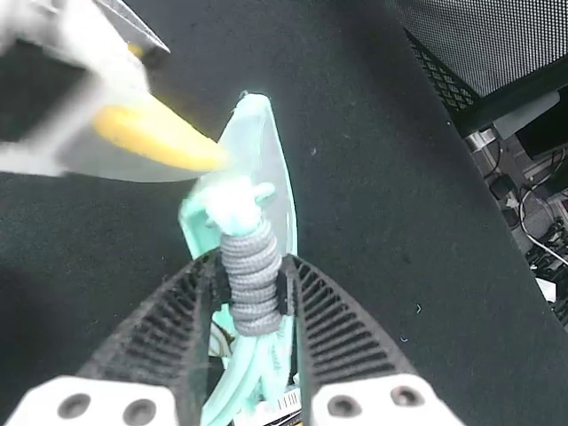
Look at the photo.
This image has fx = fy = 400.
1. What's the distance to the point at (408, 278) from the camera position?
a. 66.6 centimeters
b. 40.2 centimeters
b
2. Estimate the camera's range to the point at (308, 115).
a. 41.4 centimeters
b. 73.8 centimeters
a
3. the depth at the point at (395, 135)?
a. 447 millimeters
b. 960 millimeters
a
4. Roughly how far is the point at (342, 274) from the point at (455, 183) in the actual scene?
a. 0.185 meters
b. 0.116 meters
a
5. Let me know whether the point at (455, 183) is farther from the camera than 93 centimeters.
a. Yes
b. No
b
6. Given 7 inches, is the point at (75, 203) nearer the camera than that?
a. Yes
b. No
b
